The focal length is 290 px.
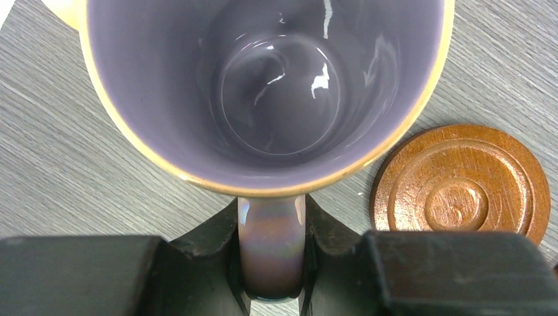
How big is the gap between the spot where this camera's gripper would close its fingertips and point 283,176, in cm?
8.2

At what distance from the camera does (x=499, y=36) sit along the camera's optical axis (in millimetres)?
178

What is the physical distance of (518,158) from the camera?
0.572 ft

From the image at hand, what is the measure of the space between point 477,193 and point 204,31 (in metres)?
0.188

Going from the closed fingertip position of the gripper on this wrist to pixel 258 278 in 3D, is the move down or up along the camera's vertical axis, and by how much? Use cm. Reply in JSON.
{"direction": "down", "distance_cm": 1.9}

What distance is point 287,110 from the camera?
163 millimetres

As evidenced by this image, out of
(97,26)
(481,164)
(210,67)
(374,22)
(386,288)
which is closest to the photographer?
(386,288)

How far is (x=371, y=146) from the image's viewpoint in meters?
0.067

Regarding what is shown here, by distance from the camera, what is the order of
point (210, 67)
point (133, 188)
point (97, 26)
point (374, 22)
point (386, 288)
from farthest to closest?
point (133, 188)
point (210, 67)
point (374, 22)
point (97, 26)
point (386, 288)

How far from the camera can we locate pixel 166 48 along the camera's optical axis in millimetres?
103

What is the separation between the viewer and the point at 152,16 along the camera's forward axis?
9.2 centimetres

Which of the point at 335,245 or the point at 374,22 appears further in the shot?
the point at 374,22

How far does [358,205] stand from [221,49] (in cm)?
13.1

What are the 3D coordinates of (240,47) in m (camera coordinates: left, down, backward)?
(0.021, -0.062, -0.155)

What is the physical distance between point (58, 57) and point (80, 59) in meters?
0.016

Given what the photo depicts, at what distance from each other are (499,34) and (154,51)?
0.203 meters

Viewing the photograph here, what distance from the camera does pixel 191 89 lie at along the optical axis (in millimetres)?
126

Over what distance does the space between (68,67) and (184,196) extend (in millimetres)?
121

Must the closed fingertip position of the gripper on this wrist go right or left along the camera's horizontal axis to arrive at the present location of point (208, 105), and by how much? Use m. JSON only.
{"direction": "left", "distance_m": 0.033}

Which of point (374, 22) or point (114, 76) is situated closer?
point (114, 76)

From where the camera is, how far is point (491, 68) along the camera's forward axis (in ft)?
0.590

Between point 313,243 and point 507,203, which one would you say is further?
point 507,203

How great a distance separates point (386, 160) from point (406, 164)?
0.013 meters

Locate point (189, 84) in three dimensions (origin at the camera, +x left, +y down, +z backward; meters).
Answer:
(0.039, -0.033, -0.123)

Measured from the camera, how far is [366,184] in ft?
0.632

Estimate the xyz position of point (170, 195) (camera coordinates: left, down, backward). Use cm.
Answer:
(7.7, 2.5, -20.1)

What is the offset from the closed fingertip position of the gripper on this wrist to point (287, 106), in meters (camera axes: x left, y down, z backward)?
(-0.007, -0.048, -0.014)
